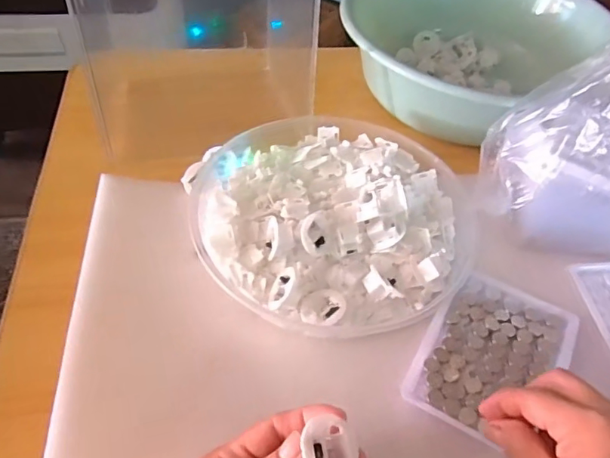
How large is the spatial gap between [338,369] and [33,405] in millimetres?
223

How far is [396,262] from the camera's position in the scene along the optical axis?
0.404 m

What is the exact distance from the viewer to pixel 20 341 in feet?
1.270

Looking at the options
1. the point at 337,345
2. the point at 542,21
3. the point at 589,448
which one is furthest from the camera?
the point at 542,21

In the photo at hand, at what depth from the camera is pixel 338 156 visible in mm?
466

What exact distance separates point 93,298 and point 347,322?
0.593 ft

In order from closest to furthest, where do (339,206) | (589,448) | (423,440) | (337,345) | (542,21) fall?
(589,448) < (423,440) < (337,345) < (339,206) < (542,21)

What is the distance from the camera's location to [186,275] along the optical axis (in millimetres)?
397

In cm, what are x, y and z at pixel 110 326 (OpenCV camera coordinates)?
(-13.4, 6.7, 35.6)

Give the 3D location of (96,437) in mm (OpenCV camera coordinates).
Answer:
(-127, 127, 315)

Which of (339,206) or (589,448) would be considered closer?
(589,448)

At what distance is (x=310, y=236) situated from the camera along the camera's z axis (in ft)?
1.310

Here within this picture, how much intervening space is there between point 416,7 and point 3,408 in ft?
1.947

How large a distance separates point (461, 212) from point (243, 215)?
0.181 metres

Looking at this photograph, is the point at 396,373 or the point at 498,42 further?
the point at 498,42

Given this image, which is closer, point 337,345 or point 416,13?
point 337,345

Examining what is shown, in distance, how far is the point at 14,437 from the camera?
1.165 feet

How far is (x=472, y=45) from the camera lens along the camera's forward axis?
654 mm

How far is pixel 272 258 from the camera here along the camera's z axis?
400 millimetres

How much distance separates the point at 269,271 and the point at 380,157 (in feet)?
0.483

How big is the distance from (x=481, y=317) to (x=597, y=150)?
0.472 feet

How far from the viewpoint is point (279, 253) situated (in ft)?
1.319

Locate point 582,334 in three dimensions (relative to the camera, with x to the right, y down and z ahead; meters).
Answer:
(0.204, 0.077, 0.381)
